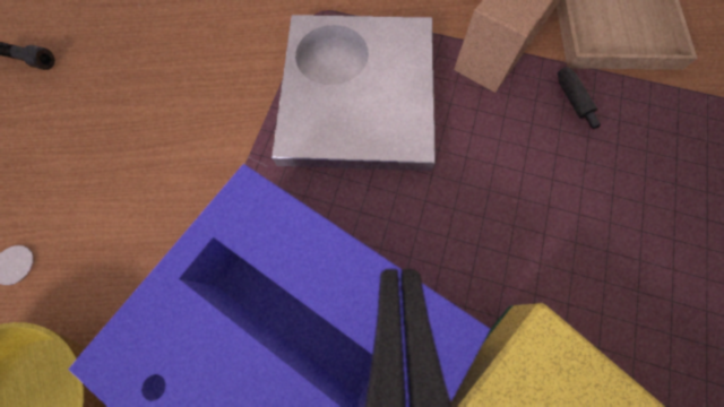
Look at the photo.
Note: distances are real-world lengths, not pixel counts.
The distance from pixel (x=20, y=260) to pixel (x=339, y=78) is 22.8 centimetres.
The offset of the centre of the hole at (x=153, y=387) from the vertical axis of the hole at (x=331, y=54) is 20.8 centimetres.
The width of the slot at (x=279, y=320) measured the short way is 2.3 centimetres.
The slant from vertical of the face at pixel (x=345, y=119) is 90 degrees.
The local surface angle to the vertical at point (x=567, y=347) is 90 degrees.
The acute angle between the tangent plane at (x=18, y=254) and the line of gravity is 90 degrees.
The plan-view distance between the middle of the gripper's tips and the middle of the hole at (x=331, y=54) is 16.1 centimetres.
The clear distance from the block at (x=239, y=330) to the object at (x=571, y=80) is 15.3 centimetres.
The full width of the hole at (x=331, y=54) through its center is 5.0 centimetres.
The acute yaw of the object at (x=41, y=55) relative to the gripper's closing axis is 14 degrees.
